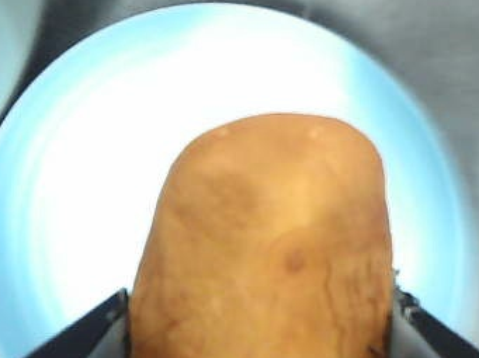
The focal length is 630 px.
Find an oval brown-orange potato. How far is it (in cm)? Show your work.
Position in the image: (261, 303)
Opposite edges: (129, 311), (388, 328)
Apparent size = sqrt((388 - 129)^2 + (328 - 311)^2) = 260 px
Actual size ≈ 4.8 cm
Distance = focal length * actual size / apparent size = 630 * 4.8 / 260 = 11.6 cm
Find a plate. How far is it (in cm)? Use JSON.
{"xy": [83, 150], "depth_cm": 27.2}
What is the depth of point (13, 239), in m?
0.272
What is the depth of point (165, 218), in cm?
12.0
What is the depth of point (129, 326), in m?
0.117
